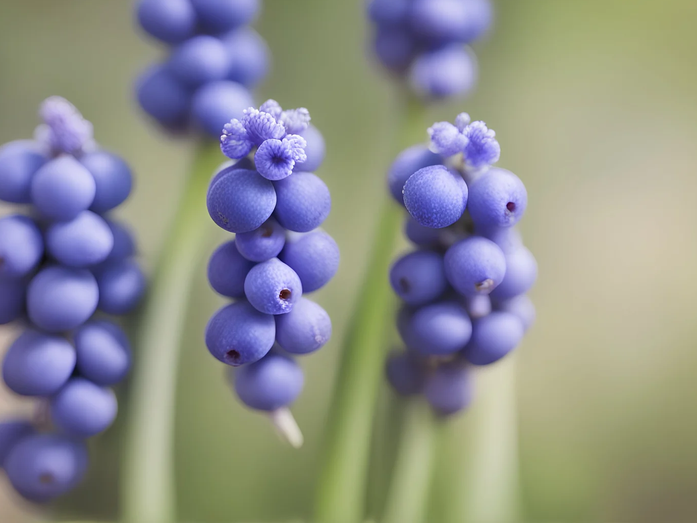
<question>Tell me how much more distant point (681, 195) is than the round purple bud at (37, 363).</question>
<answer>3.6 cm</answer>
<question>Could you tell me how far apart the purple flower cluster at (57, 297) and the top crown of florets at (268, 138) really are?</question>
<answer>2.5 cm</answer>
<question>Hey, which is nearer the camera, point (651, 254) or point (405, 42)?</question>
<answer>point (405, 42)</answer>
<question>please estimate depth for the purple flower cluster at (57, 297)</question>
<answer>9.9 cm</answer>
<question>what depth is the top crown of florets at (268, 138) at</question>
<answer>8.9 cm</answer>
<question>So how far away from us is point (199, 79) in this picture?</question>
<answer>10.6 cm</answer>
